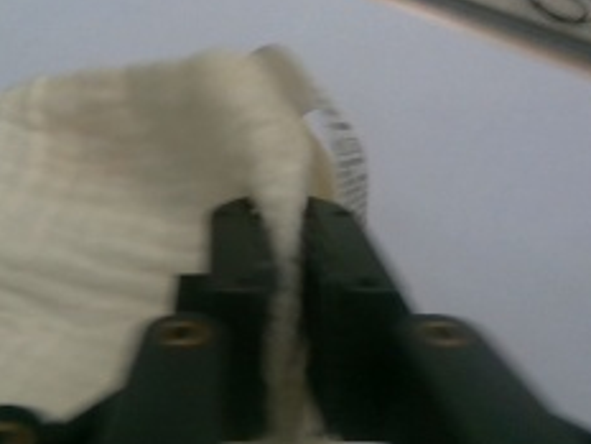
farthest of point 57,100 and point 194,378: Point 57,100
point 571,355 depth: 0.204 meters
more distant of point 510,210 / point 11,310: Point 510,210
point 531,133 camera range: 0.267 meters
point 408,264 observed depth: 0.209 meters
